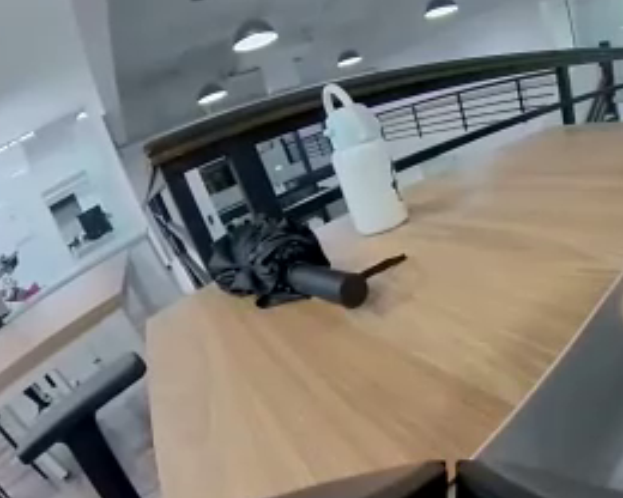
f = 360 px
Question: Please determine whether the spot at (180, 448) is closer to the camera than the spot at (420, 293). Format: JSON
Answer: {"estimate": true}

Question: what's the real distance the spot at (180, 448) to the spot at (420, 293)
In cm, please. Format: JSON
Answer: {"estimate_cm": 24}

Question: Is the spot at (355, 451) out past 40 cm from the camera? Format: JSON
Answer: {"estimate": false}

